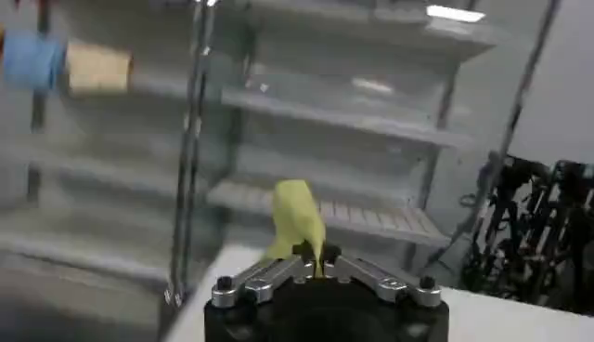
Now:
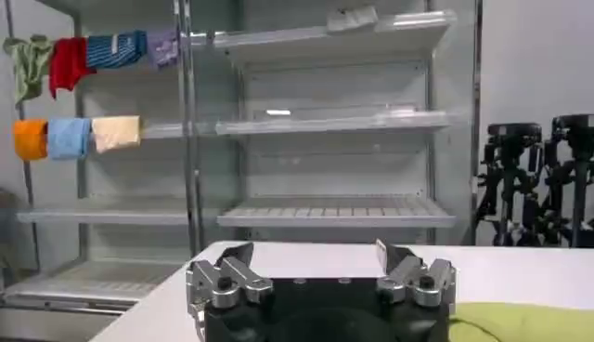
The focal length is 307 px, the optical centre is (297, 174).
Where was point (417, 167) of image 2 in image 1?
[412, 174]
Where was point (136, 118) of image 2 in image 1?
[126, 61]
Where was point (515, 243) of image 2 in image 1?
[495, 272]
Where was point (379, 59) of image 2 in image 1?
[405, 55]
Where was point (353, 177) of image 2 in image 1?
[349, 171]
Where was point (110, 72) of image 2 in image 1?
out of view
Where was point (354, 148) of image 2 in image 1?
[357, 142]
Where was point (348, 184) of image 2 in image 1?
[342, 177]
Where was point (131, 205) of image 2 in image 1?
[102, 157]
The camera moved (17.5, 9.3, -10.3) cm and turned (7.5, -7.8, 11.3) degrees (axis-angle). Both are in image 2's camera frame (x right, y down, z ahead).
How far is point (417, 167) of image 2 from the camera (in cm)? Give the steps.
Match in image 1: (412, 174)
Lens distortion: small
Without the rotation = (412, 174) rotated by (-7.5, 7.8, -11.3) degrees = (465, 187)
Shift in x = 465 - 417 = 48 px
Pixels from centre = 465 - 297 = 168 px
Depth = (focal length * move right - pixels from centre * move ahead) / shift = (307 * 17.5 - 168 * (-10.3)) / 48 = (5372.5 - (-1730.4)) / 48 = 7102.9 / 48 = 148.0 cm
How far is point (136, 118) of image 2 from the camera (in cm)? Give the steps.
Match in image 1: (126, 61)
Lens distortion: small
Without the rotation = (126, 61) rotated by (-7.5, 7.8, -11.3) degrees = (168, 138)
Shift in x = 168 - 136 = 32 px
Pixels from centre = 168 - 297 = -129 px
Depth = (focal length * move right - pixels from centre * move ahead) / shift = (307 * 17.5 - (-129) * (-10.3)) / 32 = (5372.5 - 1328.7) / 32 = 4043.8 / 32 = 126.4 cm
